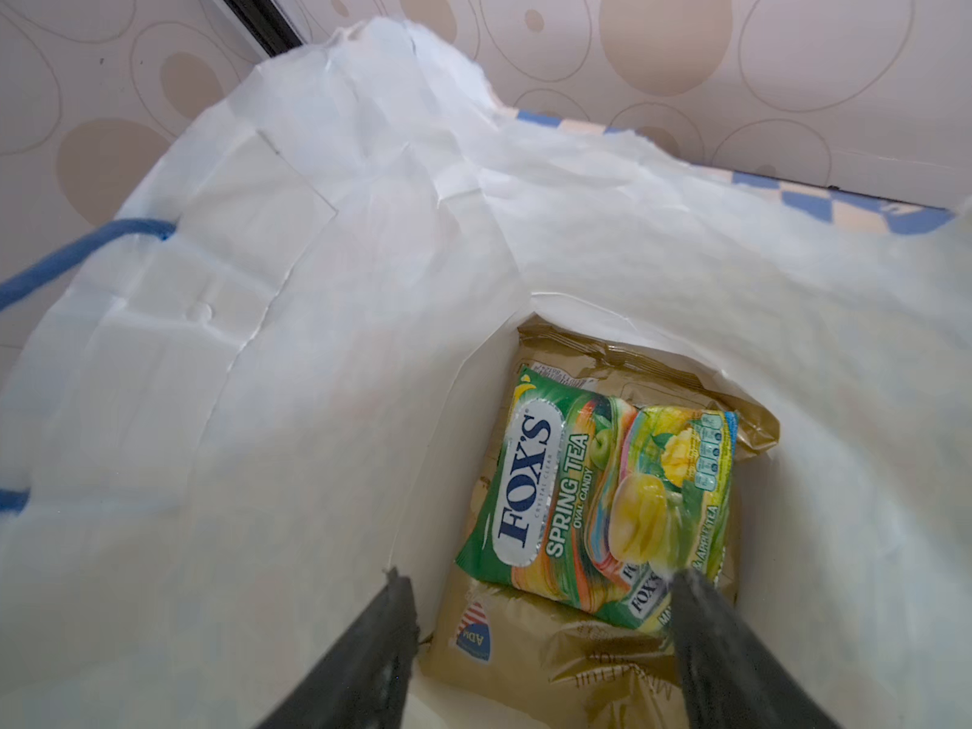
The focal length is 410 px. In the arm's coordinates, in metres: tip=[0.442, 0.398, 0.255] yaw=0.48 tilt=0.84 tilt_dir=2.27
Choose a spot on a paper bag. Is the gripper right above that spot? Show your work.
Paper bag: pixel (342, 302)
Where the gripper would land: (607, 545)
Error right in the picture ~ -0.100 m
Error up in the picture ~ 0.100 m
Picture right, in the arm's axes = (cos(yaw), sin(yaw)) = (cos(0.48), sin(0.48)) = (0.887, 0.462)
Picture up, in the arm's axes = (-sin(yaw), cos(yaw)) = (-0.462, 0.887)
Move = error right * picture right + error up * picture up = -0.100 * (0.887, 0.462) + 0.100 * (-0.462, 0.887) = (-0.135, 0.042) m
Goal = tip + move = (0.442, 0.398) + (-0.135, 0.042) = (0.307, 0.440) m
Distance to move = sqrt((-0.135)**2 + 0.042**2) = 0.141 m
Lined up (within 0.02 m)? 0.141 >= 0.02, so no
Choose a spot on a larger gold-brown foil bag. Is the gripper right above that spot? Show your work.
Larger gold-brown foil bag: pixel (594, 675)
Where the gripper would land: (607, 545)
Error right in the picture ~ -0.014 m
Error up in the picture ~ -0.068 m
Picture right, in the arm's axes = (cos(yaw), sin(yaw)) = (cos(0.48), sin(0.48)) = (0.887, 0.462)
Picture up, in the arm's axes = (-sin(yaw), cos(yaw)) = (-0.462, 0.887)
Move = error right * picture right + error up * picture up = -0.014 * (0.887, 0.462) + (-0.068) * (-0.462, 0.887) = (0.019, -0.067) m
Goal = tip + move = (0.442, 0.398) + (0.019, -0.067) = (0.461, 0.331) m
Distance to move = sqrt(0.019**2 + (-0.067)**2) = 0.070 m
Lined up (within 0.02 m)? 0.070 >= 0.02, so no
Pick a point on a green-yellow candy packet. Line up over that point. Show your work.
Green-yellow candy packet: pixel (594, 499)
Where the gripper would land: (607, 545)
Error right in the picture ~ -0.005 m
Error up in the picture ~ 0.024 m
Picture right, in the arm's axes = (cos(yaw), sin(yaw)) = (cos(0.48), sin(0.48)) = (0.887, 0.462)
Picture up, in the arm's axes = (-sin(yaw), cos(yaw)) = (-0.462, 0.887)
Move = error right * picture right + error up * picture up = -0.005 * (0.887, 0.462) + 0.024 * (-0.462, 0.887) = (-0.016, 0.019) m
Goal = tip + move = (0.442, 0.398) + (-0.016, 0.019) = (0.426, 0.417) m
Distance to move = sqrt((-0.016)**2 + 0.019**2) = 0.025 m
Lined up before the move (within 0.02 m)? 0.025 >= 0.02, so no
